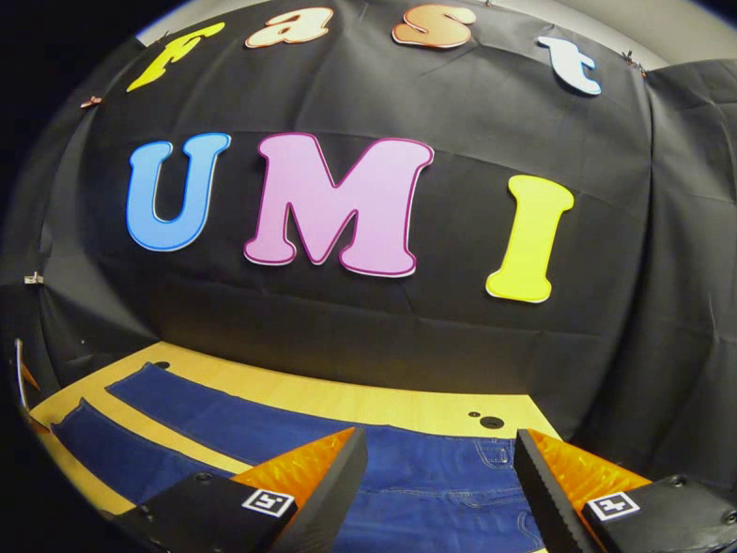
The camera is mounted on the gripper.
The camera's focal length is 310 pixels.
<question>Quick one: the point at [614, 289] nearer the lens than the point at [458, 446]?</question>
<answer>no</answer>
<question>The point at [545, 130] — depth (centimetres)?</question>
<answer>51.8</answer>
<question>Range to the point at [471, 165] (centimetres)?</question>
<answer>52.8</answer>
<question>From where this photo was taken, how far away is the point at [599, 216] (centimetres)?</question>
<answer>54.3</answer>
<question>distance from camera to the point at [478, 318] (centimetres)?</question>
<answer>58.2</answer>
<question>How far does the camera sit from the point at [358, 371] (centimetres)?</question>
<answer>62.5</answer>
